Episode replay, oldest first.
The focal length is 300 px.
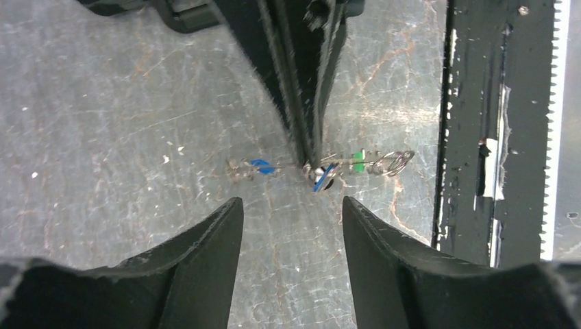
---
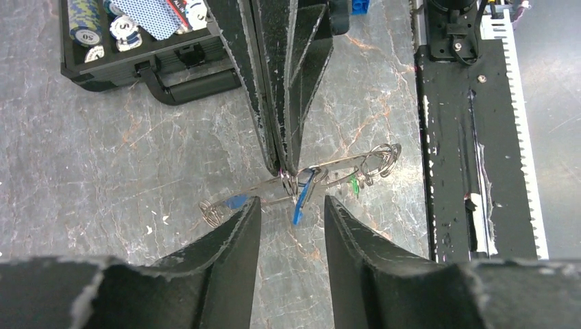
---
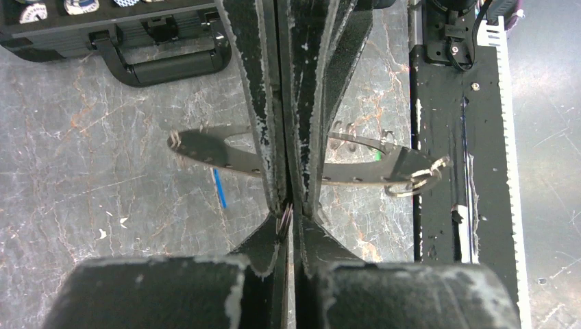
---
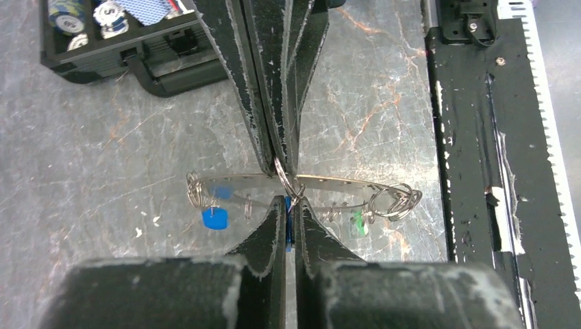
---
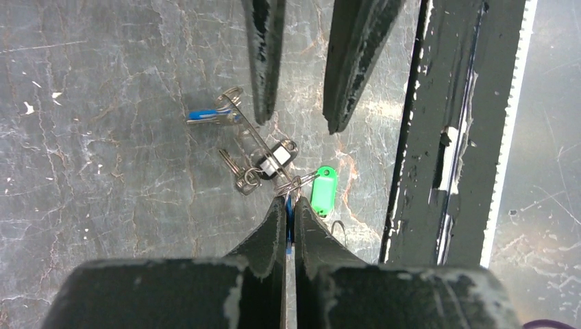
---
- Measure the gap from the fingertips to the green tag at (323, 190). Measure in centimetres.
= 15.8
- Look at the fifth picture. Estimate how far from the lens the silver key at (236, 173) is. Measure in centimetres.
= 29.0
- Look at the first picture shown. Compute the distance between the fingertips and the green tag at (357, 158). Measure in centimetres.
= 23.7
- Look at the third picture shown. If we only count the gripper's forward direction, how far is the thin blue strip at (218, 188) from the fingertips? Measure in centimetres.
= 11.5
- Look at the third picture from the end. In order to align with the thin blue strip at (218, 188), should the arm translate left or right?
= left
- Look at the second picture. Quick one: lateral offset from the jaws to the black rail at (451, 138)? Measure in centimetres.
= right by 20.6
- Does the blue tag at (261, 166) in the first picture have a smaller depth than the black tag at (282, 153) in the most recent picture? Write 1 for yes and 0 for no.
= 0
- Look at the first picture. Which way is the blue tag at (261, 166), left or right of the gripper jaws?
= left
